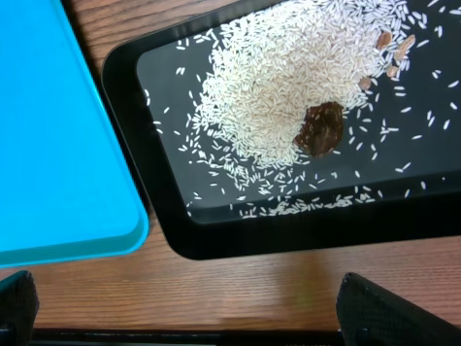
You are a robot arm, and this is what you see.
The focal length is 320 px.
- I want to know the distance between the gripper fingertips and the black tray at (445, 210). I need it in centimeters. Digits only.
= 24.4
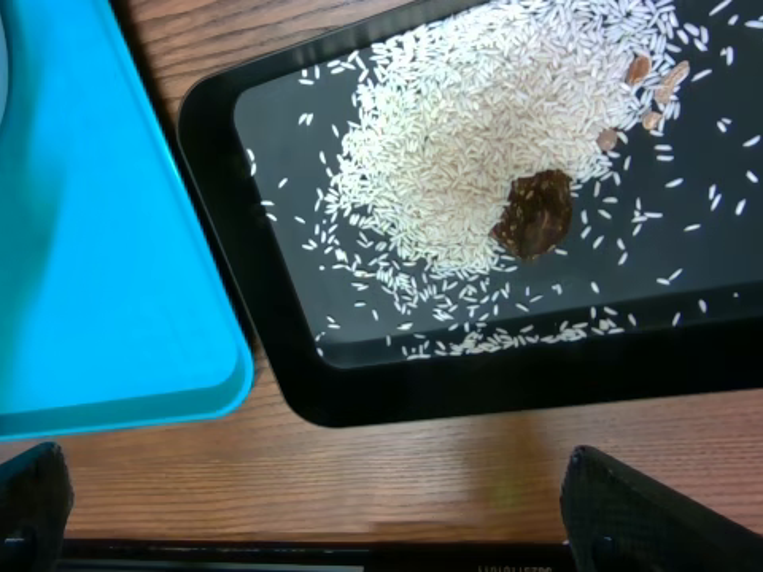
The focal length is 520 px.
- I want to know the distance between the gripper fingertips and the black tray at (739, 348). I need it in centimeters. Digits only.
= 24.4
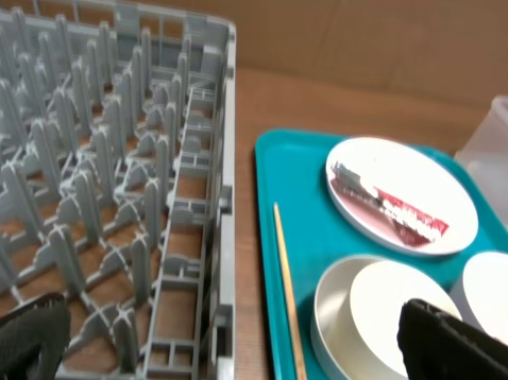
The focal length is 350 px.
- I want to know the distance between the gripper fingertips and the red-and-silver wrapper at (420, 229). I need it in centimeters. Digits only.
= 32.1
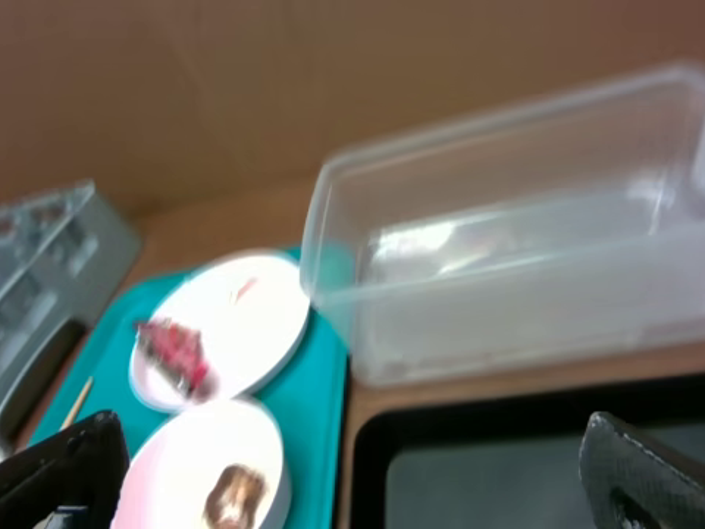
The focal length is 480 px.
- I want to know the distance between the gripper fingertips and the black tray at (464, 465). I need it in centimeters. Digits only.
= 24.1
